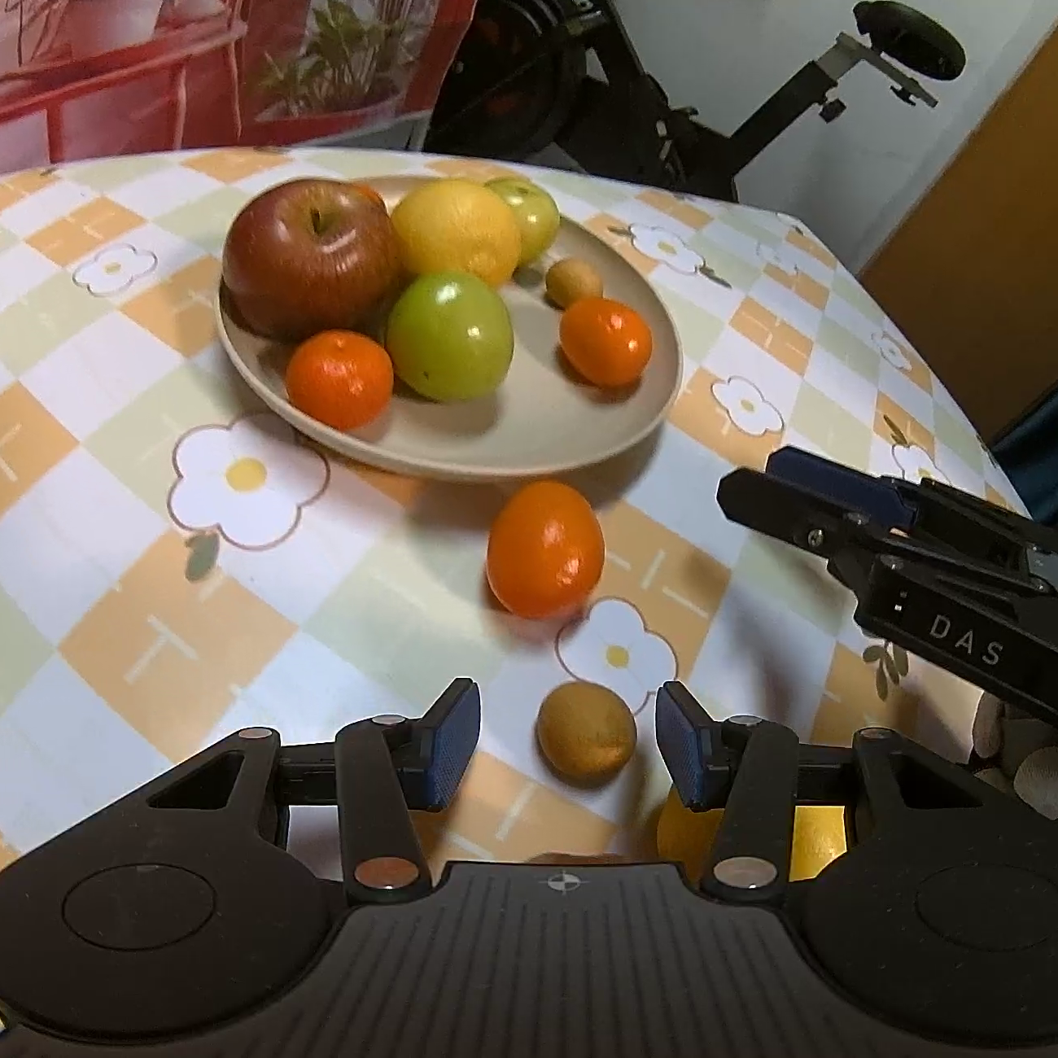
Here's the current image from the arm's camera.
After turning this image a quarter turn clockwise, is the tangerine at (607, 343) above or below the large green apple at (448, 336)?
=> below
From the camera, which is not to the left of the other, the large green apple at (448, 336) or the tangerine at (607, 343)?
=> the tangerine
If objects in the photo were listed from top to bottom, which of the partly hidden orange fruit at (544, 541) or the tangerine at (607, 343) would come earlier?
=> the tangerine
